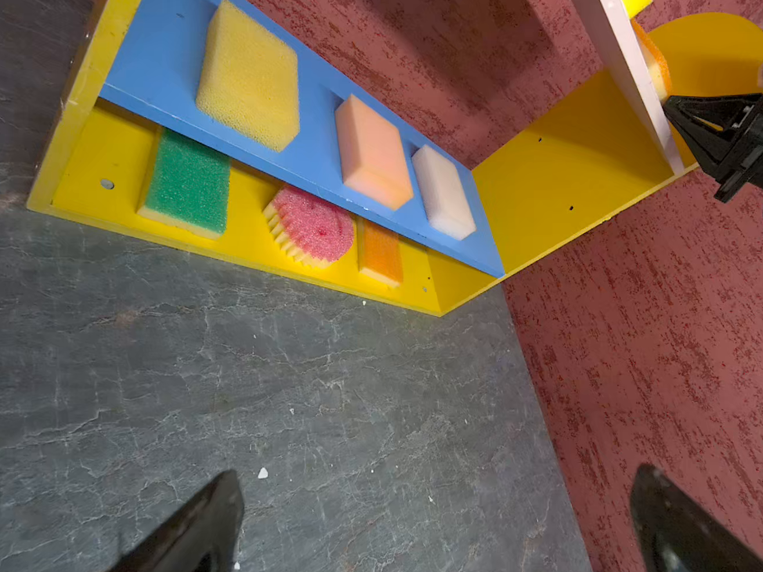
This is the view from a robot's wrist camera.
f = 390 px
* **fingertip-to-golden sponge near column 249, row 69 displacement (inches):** left: 6, up: 3 and forward: 11
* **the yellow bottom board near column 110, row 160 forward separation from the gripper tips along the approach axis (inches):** 12
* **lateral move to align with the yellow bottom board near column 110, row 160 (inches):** left: 11
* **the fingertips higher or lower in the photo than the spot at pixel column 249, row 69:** lower
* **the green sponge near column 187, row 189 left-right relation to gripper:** left
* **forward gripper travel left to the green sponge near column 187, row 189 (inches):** 12
